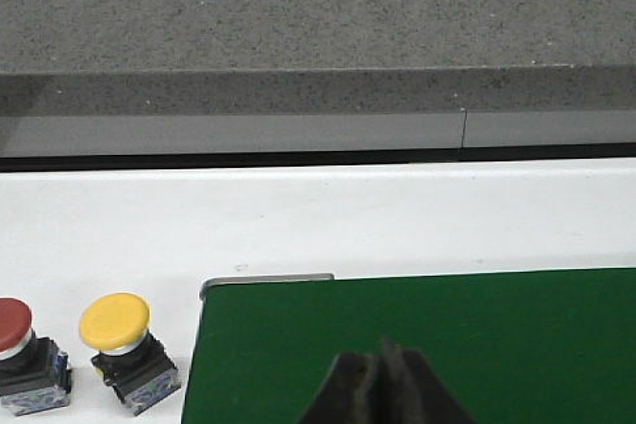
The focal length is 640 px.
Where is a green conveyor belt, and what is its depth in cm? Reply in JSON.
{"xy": [619, 382], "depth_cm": 33.5}
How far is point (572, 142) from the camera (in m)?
0.564
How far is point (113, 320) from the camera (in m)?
0.360
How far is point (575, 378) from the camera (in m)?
0.337
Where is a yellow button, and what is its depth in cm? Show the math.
Pixel: (116, 320)
Edges: (80, 321), (148, 321)
Span in pixels = 148 - 80 = 68 px
Physical span: about 3.7 cm
Distance from the camera = focal length * physical span / span in pixels = 640 * 3.7 / 68 = 34.8 cm
